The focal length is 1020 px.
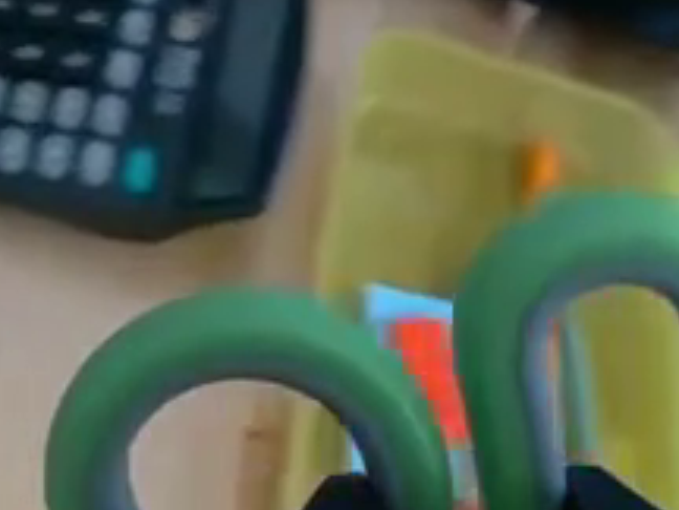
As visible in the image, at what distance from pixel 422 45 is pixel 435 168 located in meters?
0.07

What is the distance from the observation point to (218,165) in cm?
35.7

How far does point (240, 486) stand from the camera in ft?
1.08

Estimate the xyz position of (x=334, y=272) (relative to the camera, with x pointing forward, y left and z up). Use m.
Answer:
(0.383, 0.001, -0.007)

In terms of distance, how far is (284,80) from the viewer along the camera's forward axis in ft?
1.23

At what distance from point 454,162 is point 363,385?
13.16 inches

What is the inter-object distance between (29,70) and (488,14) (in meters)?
0.22

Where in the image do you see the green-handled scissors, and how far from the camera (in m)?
(510, 464), 0.101 m

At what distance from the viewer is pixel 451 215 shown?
1.355ft

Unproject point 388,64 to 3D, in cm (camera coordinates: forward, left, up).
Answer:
(44.7, -2.1, 8.1)

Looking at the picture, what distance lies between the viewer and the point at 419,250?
1.312 ft

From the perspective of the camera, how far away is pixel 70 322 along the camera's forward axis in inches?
13.48

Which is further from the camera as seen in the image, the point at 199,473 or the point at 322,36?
the point at 322,36

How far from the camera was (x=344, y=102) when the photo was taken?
429mm

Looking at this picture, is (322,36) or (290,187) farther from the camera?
(322,36)

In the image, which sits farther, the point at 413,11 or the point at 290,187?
the point at 413,11

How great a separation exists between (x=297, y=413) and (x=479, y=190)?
0.436 feet

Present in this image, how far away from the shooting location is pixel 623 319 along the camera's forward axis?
408mm
